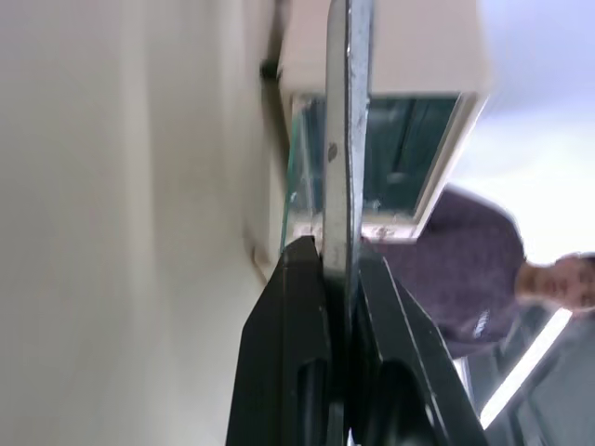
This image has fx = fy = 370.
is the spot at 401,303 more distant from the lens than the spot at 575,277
no

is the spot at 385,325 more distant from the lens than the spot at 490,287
no

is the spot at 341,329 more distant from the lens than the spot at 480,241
no

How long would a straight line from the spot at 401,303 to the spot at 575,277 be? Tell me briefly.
approx 109.0 cm

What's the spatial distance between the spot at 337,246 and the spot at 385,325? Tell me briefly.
Close to 1.6 cm.

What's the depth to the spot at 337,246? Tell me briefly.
Its depth is about 6.7 cm.

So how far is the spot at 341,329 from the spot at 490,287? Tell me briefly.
About 103.2 cm apart.

